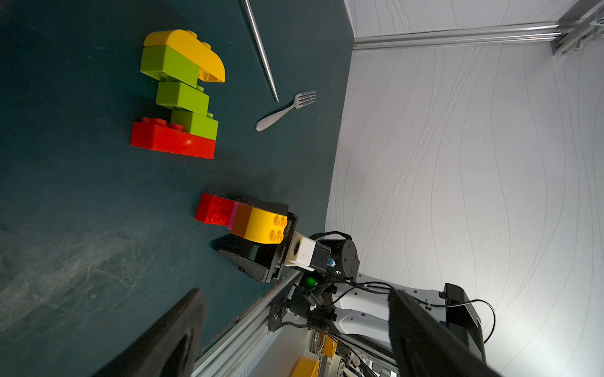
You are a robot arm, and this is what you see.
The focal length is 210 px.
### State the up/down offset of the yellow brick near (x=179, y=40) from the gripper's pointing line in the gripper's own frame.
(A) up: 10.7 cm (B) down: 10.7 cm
(A) up: 10.7 cm

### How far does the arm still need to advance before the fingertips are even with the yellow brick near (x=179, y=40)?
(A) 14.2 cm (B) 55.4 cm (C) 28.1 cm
(A) 14.2 cm

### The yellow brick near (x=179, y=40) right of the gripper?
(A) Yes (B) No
(B) No

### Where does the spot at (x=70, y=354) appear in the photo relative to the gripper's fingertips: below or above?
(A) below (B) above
(A) below

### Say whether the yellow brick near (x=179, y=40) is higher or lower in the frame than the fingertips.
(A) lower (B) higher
(B) higher

